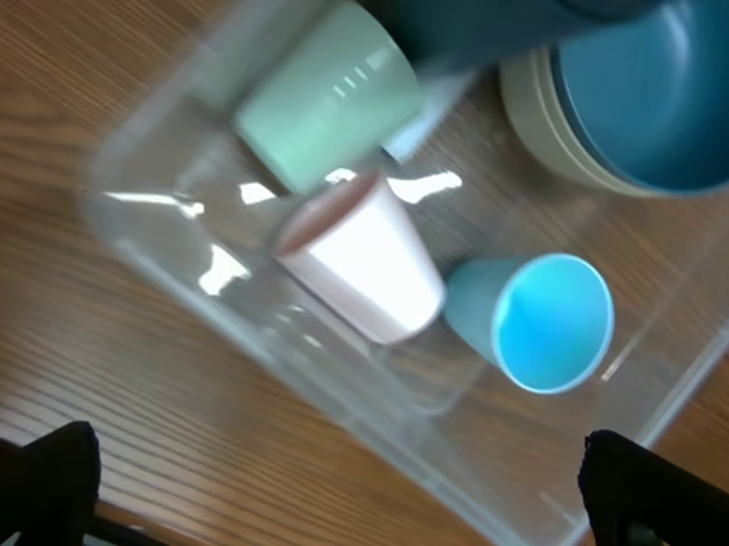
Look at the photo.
Q: Would you say the blue bowl near (685,84) is left or right of the gripper?
1) right
2) left
A: 1
Q: In the approach direction, what's the distance between the fingertips and the blue bowl near (685,84)?
1) 13.1 cm
2) 28.6 cm
A: 2
Q: Is the container near (693,257) still farther away than 40 cm along the line the tool tip is pointing?
1) Yes
2) No
A: 2
Q: So is the container near (693,257) left of the fingers, or right of them?
1) left
2) right
A: 2
